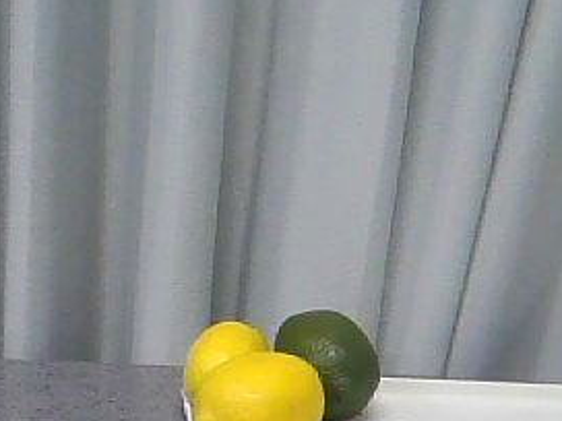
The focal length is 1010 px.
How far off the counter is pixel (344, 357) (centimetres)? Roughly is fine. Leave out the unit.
5
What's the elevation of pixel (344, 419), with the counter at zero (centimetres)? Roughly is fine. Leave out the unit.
0
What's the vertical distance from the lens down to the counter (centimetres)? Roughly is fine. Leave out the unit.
25
